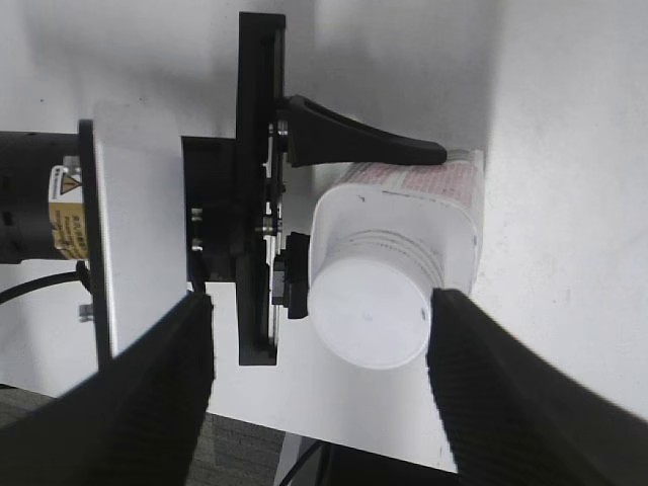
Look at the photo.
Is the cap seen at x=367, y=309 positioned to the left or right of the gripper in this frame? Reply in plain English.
To grasp the cap seen at x=367, y=309, the jaws have to slide right.
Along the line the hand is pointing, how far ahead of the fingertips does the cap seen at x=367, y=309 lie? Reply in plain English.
For the fingertips to be even with the cap seen at x=367, y=309, the arm must advance 0.023 metres.
